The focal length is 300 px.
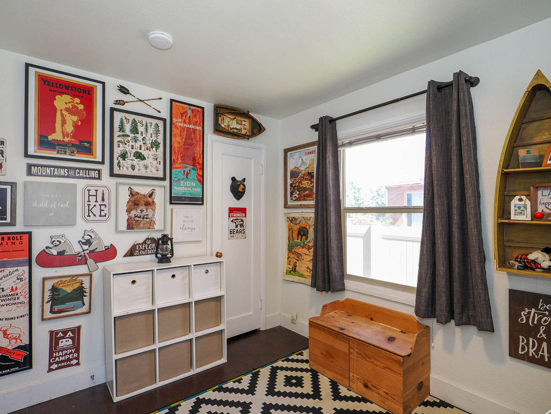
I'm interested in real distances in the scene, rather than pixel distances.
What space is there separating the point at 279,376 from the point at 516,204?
81.7 inches

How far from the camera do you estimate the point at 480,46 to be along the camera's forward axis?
205 cm

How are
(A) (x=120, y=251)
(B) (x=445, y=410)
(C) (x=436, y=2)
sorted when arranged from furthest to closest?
(A) (x=120, y=251), (B) (x=445, y=410), (C) (x=436, y=2)

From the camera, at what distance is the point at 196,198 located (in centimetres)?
291

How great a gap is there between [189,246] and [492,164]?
2.51 metres

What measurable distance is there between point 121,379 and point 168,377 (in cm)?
36

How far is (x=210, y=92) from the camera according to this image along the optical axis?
278 cm

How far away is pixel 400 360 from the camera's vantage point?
195 cm

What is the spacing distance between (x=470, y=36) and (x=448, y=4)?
1.45 feet

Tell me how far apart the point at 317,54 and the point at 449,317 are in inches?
80.2

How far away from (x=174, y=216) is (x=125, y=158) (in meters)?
0.66

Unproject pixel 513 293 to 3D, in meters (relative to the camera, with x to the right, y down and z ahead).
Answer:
(1.47, 0.54, 1.87)

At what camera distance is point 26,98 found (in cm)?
207

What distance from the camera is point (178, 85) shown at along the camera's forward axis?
8.56ft

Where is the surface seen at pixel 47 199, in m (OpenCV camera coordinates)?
(-1.68, -0.06, 2.13)

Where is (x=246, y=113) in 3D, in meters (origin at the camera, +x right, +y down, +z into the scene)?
(-0.32, -1.01, 3.21)

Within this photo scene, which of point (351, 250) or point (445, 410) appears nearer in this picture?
point (445, 410)

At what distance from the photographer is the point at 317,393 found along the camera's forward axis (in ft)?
7.30

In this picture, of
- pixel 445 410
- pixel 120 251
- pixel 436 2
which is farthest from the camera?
pixel 120 251

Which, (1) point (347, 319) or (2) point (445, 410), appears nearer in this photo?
(2) point (445, 410)

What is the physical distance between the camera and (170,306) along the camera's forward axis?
94.8 inches

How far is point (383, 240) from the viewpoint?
261cm

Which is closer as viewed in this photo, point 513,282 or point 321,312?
point 513,282
